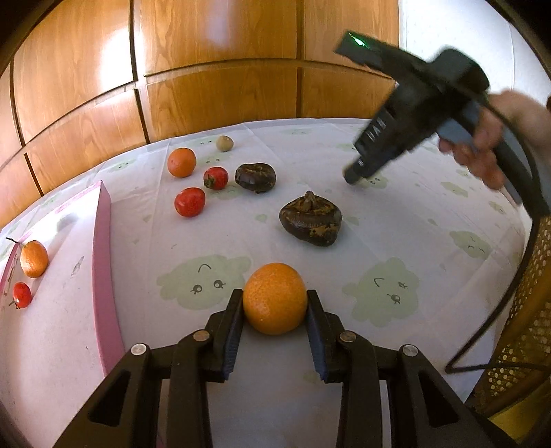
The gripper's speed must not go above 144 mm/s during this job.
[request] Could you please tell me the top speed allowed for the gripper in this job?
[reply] 144 mm/s
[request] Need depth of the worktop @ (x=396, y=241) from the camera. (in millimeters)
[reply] Around 162 millimeters.
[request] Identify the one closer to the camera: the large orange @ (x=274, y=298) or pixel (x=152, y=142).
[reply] The large orange @ (x=274, y=298).
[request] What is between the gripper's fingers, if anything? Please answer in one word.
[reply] Orange
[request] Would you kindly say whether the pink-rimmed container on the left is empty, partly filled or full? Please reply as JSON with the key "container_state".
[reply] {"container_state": "partly filled"}
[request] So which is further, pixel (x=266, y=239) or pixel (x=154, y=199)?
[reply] Pixel (x=154, y=199).
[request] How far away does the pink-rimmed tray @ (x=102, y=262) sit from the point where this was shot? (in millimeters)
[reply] Around 119 millimeters.
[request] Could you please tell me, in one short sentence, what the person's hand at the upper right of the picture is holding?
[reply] It is a black handheld device with small purple lights and a cable.
